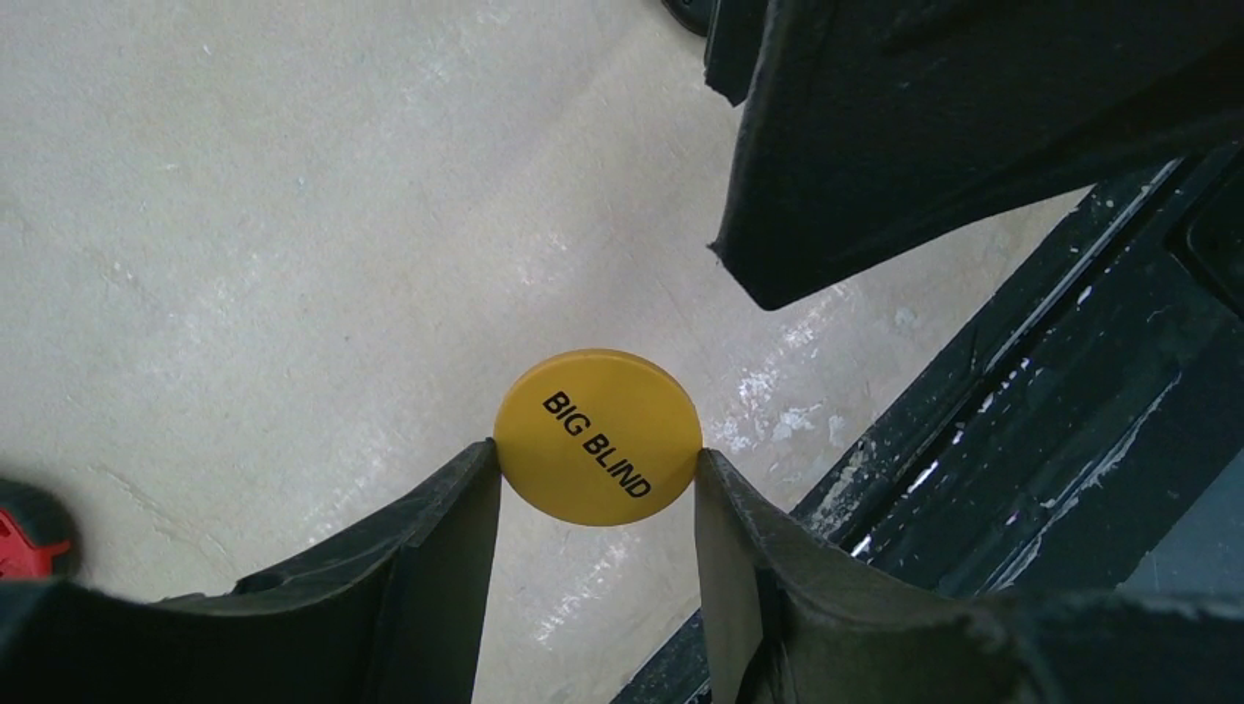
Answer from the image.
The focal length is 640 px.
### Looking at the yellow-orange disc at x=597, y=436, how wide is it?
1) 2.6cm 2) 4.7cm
2

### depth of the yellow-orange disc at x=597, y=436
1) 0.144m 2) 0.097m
1

